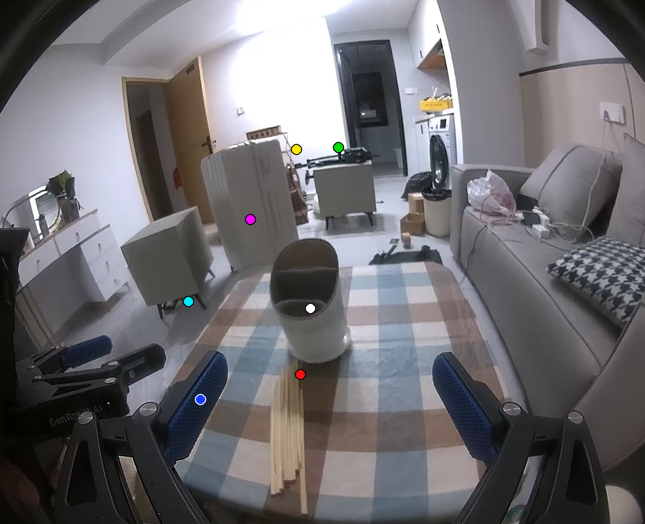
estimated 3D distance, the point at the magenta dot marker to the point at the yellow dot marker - 2032 mm.
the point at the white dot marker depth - 381 mm.
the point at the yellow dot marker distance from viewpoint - 2822 mm.
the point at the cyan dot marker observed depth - 1366 mm.
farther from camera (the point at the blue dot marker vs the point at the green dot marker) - The point at the green dot marker.
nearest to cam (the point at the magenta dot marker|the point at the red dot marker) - The point at the red dot marker.
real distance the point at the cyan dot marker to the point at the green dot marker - 2328 mm.
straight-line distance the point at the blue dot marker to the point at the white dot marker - 297 mm.
